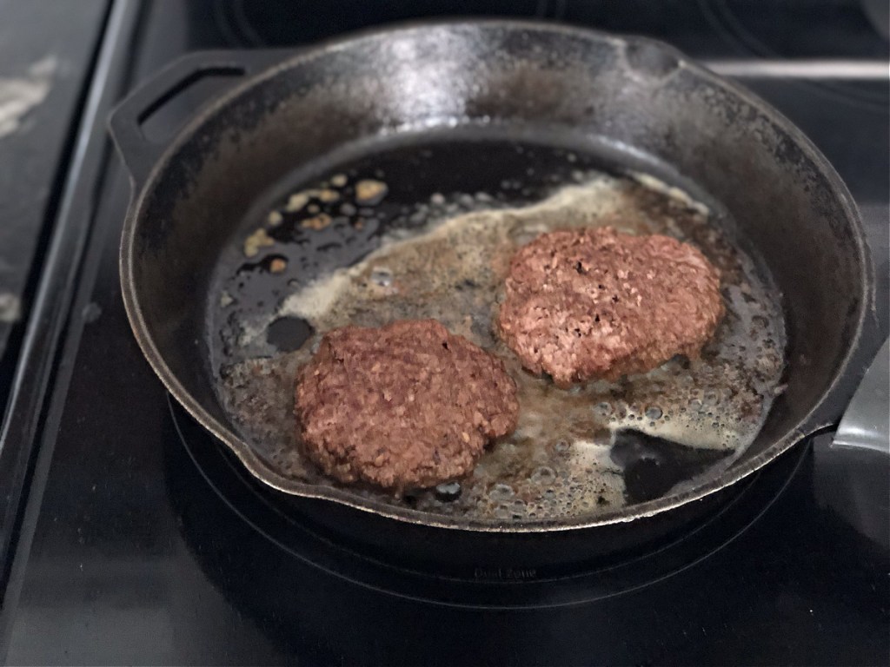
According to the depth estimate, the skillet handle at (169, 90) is 0.523 m from the camera.
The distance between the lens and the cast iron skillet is 0.578 m.
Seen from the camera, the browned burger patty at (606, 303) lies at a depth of 0.485 m.
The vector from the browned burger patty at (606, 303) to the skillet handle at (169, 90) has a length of 0.203 m.
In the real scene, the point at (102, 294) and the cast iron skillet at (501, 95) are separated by 0.201 m, point to point.
